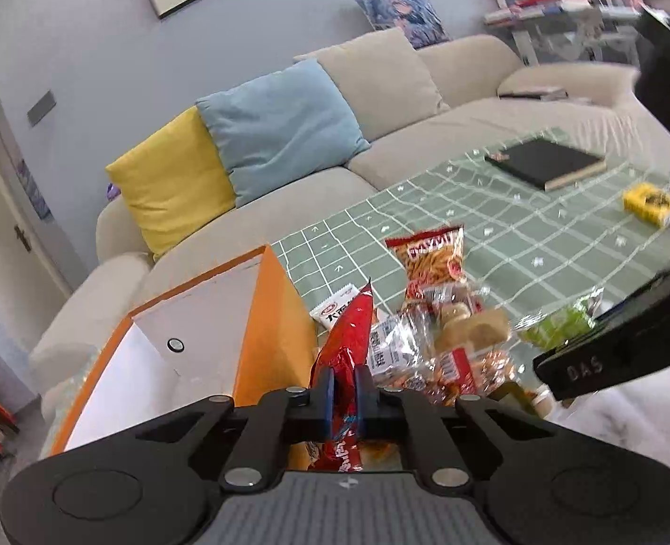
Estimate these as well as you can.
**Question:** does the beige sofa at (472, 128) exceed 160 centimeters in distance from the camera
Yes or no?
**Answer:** no

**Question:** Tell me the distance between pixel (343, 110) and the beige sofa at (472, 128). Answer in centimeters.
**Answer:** about 41.0 centimeters

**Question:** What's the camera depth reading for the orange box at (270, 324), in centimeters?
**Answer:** about 27.1 centimeters

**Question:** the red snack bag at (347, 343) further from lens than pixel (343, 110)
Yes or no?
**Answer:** no

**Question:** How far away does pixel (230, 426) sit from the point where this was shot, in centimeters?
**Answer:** about 8.4 centimeters

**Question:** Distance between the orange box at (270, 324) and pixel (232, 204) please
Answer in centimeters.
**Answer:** about 89.9 centimeters

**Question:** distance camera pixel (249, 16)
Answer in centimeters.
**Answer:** about 111.8 centimeters

